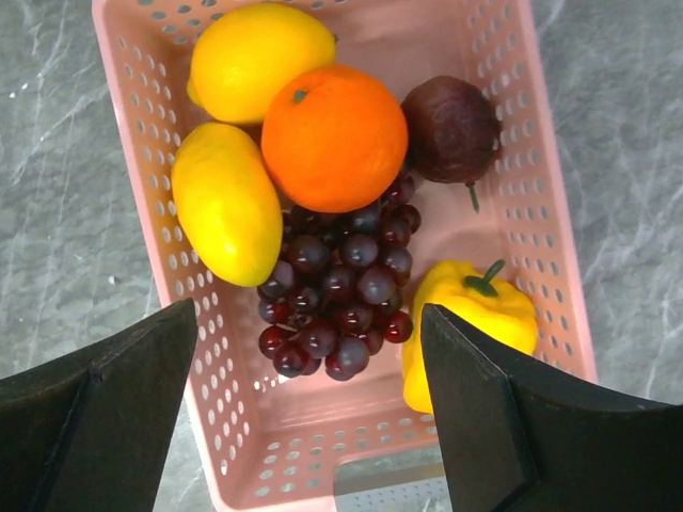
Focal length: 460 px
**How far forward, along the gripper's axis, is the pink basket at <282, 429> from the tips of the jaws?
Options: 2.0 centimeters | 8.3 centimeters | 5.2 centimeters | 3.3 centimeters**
3.3 centimeters

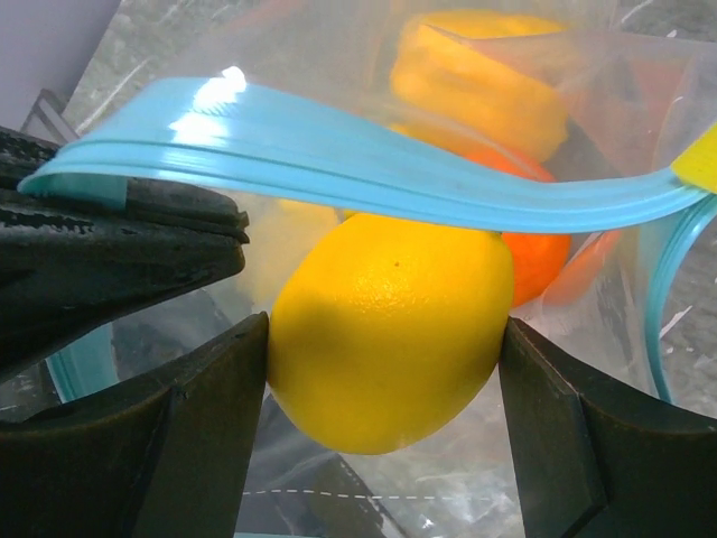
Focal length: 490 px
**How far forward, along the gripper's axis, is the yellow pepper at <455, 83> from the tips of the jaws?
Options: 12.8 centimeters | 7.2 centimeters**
12.8 centimeters

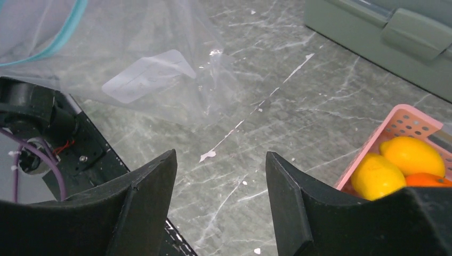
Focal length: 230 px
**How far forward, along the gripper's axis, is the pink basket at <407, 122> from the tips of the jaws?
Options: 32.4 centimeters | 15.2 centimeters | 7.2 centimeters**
15.2 centimeters

